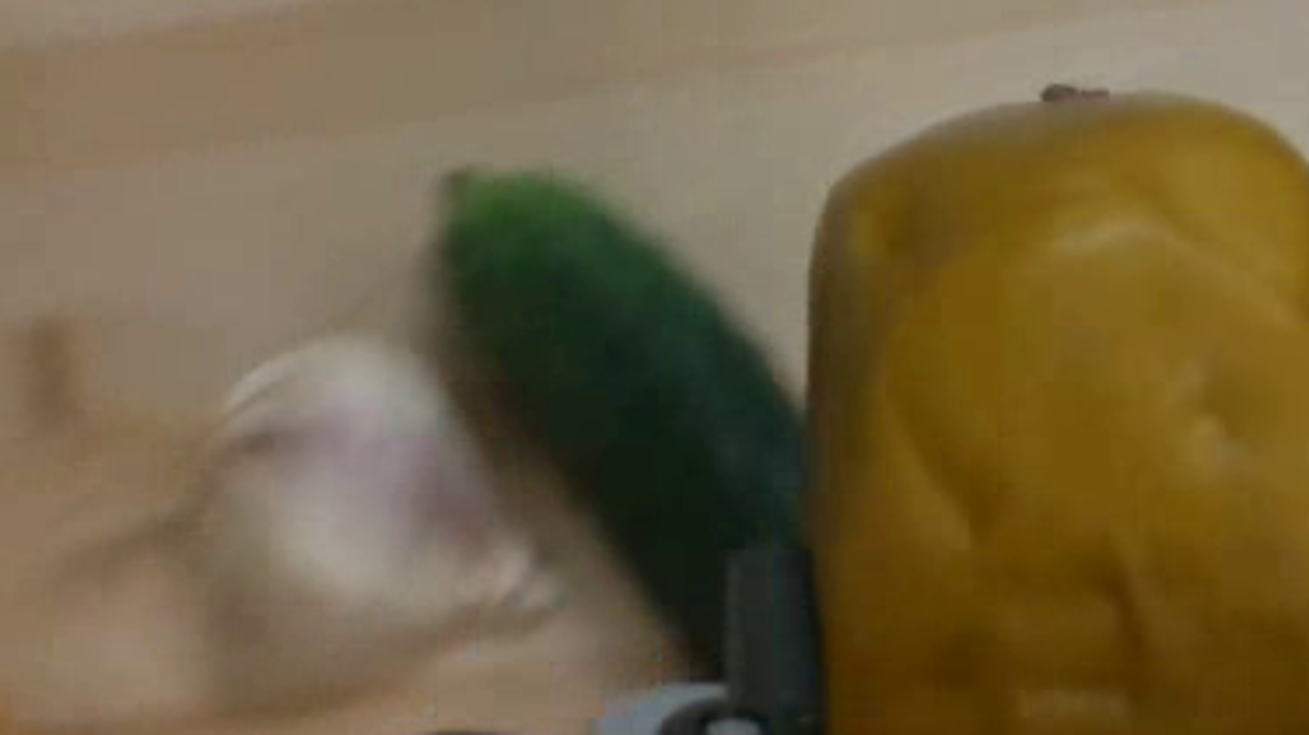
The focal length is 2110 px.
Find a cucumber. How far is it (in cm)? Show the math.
Location: (621, 365)
Edge pixels: (546, 453), (732, 315)
Span in pixels = √((732 − 546)² + (453 − 315)²) = 232 px
Real span ≈ 3.9 cm
Distance from the camera = focal length × real span ÷ span in pixels = 2110 × 3.9 ÷ 232 = 35.5 cm
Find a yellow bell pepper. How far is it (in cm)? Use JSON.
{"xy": [1111, 425], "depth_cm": 14.6}
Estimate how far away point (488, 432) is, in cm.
36.8
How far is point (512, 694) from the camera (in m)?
0.367
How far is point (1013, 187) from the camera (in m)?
0.157
